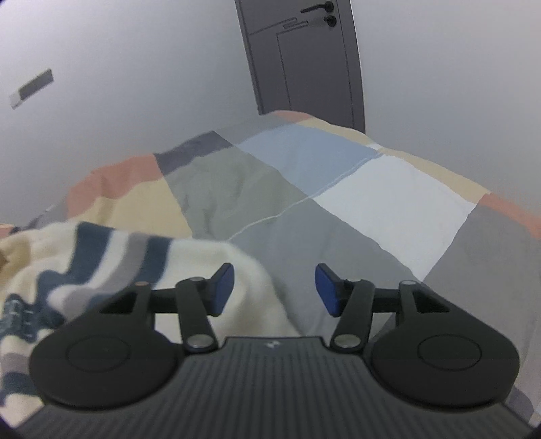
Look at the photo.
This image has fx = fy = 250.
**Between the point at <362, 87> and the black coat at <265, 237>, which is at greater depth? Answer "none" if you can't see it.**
none

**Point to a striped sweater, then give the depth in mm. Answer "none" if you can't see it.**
<101, 263>, 223 millimetres

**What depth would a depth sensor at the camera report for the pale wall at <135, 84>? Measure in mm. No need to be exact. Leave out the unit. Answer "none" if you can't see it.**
1132

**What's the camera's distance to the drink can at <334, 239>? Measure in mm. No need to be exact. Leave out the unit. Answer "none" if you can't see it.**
none

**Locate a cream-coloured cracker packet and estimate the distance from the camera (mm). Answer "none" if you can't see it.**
none

